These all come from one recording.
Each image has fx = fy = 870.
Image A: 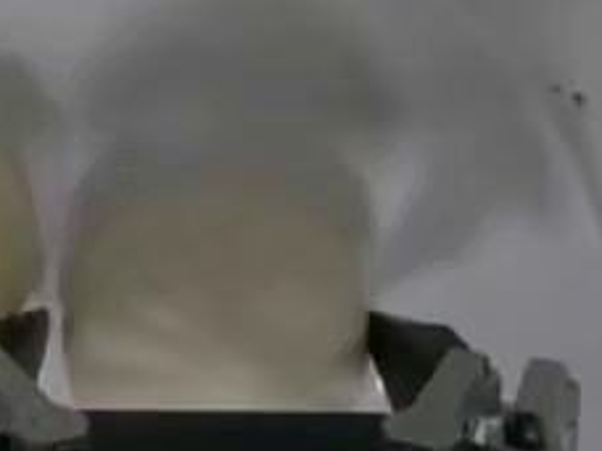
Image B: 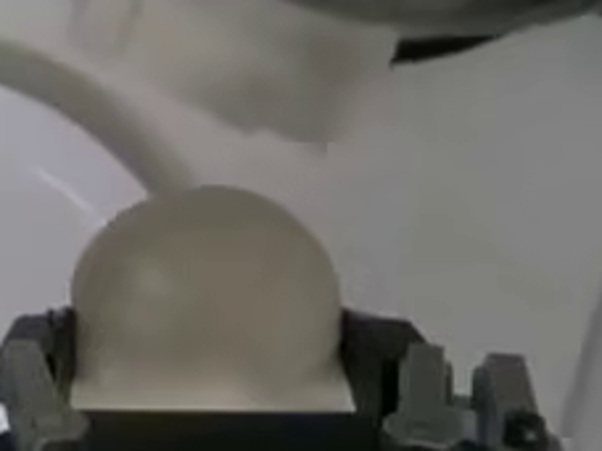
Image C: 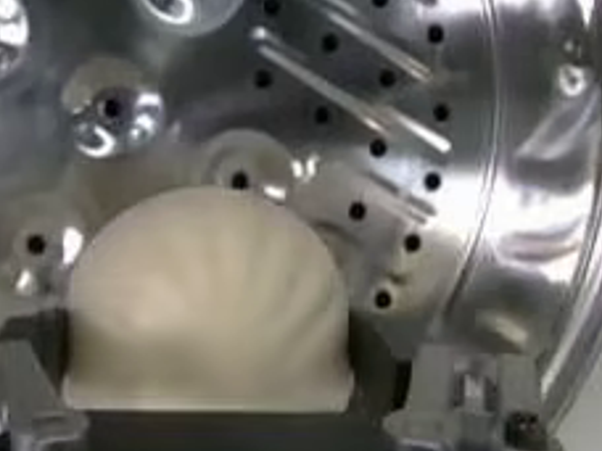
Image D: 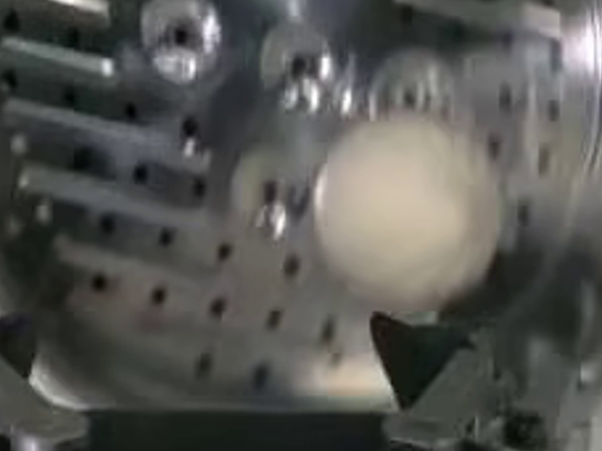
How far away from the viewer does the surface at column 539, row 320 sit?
379 mm
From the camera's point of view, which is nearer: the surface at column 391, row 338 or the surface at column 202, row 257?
the surface at column 391, row 338
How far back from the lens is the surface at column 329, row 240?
356 mm
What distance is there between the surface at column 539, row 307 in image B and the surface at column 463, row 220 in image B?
68 mm
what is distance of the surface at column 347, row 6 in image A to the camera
231 mm
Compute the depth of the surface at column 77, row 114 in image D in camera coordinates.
332 mm
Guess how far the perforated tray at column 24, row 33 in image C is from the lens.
267 mm
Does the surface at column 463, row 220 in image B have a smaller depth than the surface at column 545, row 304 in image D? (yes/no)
no
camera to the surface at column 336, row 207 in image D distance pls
350 mm
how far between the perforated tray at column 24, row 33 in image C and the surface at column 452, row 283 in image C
176 mm
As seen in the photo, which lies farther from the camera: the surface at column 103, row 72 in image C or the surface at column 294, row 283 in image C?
the surface at column 103, row 72 in image C
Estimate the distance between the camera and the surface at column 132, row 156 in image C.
287 mm
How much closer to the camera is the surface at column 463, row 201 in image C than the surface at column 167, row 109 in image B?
119 mm
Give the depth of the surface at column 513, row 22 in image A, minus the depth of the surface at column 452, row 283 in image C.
-68 mm
